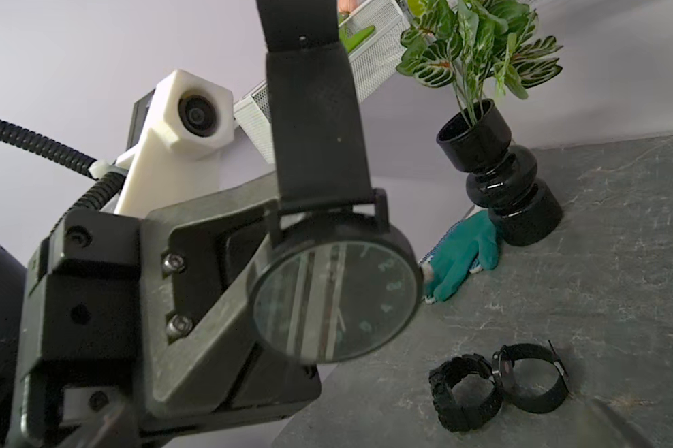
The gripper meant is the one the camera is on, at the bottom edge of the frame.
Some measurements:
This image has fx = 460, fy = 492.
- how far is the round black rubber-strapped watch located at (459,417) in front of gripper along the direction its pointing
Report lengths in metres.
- 0.242 m
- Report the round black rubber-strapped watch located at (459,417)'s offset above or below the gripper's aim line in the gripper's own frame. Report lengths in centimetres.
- 31.9 cm down
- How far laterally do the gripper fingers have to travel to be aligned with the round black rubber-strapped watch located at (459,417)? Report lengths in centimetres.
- 10.5 cm right
